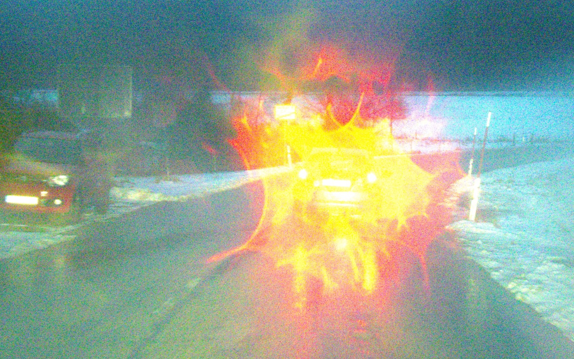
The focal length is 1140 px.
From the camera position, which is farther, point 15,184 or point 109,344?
point 15,184

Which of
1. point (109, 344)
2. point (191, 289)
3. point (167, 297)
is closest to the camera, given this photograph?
point (109, 344)

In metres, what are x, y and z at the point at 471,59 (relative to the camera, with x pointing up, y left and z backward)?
(2.49, -3.86, -23.74)

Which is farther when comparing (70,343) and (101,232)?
(101,232)

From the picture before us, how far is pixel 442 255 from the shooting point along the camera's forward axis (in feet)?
78.5

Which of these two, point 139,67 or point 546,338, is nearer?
point 546,338

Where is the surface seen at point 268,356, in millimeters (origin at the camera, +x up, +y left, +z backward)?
(-1283, 134, -8328)

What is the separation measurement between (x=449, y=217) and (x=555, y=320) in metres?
13.3

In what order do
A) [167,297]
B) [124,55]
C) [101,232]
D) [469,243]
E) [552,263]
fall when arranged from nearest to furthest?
[167,297] < [552,263] < [101,232] < [469,243] < [124,55]

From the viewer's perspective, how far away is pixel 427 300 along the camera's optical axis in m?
12.0

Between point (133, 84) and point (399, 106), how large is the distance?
47868mm

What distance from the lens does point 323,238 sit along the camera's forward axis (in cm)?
2070

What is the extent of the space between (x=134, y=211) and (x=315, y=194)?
431 centimetres

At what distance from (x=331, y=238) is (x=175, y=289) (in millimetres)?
9187

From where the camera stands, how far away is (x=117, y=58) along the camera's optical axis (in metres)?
27.8

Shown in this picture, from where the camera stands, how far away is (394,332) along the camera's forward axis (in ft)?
31.8

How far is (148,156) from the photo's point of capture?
59946 millimetres

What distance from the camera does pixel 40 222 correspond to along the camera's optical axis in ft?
62.8

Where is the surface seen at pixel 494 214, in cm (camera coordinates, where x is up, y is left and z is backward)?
(-72, -436, -2382)

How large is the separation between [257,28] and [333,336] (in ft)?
132

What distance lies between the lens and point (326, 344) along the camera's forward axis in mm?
8826

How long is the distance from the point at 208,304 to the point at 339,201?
32.5 feet

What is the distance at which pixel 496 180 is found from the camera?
23822 mm
